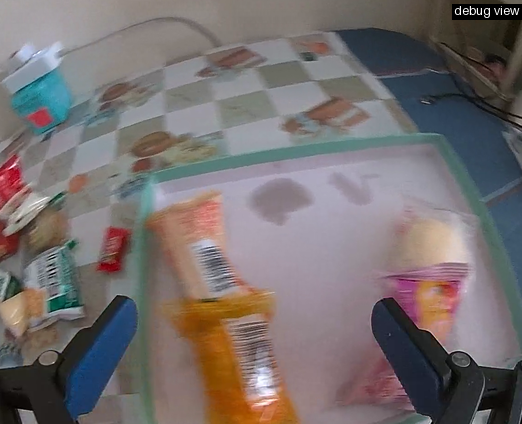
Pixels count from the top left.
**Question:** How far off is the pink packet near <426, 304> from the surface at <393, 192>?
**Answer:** I'd say 13.3 cm.

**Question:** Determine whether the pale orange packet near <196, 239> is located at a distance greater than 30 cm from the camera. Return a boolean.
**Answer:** False

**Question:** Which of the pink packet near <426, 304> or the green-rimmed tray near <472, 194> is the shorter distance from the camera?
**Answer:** the pink packet

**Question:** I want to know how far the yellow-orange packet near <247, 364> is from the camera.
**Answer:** 14.0 cm, roughly.

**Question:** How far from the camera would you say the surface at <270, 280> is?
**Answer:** Depth: 21.1 cm.

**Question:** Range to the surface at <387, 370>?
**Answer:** 13.3 cm or so.

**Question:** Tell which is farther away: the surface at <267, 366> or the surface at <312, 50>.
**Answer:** I think the surface at <312, 50>.

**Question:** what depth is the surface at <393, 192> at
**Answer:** Around 24.3 cm.

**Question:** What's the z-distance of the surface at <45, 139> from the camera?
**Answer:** It's roughly 34.8 cm from the lens.

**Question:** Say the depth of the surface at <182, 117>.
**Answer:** I'd estimate 32.4 cm.

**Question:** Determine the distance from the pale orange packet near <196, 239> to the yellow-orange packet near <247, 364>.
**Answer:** Around 8.9 cm.

